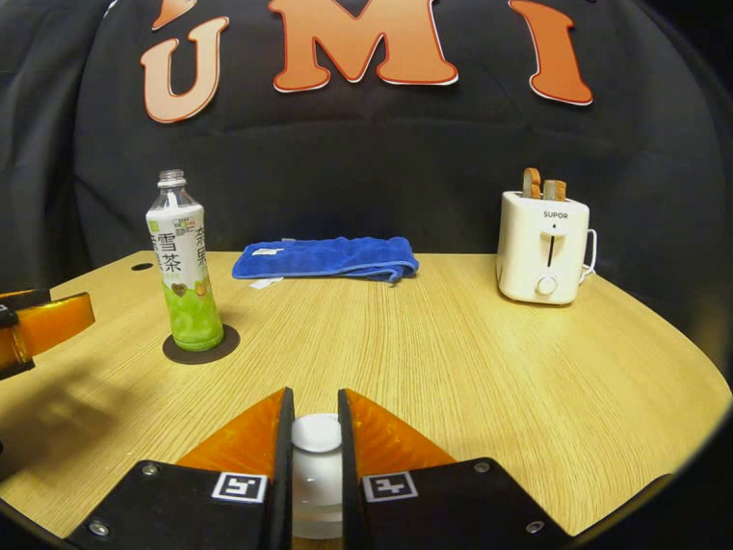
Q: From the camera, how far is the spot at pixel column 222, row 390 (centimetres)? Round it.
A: 22 centimetres.
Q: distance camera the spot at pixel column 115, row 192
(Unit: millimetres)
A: 632 millimetres.
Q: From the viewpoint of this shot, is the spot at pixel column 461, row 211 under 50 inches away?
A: Yes.
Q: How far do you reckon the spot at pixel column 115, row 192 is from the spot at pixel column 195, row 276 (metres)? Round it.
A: 0.71 metres.
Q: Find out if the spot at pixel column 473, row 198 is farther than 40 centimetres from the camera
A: Yes.
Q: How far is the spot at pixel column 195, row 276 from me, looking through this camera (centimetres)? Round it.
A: 25 centimetres.
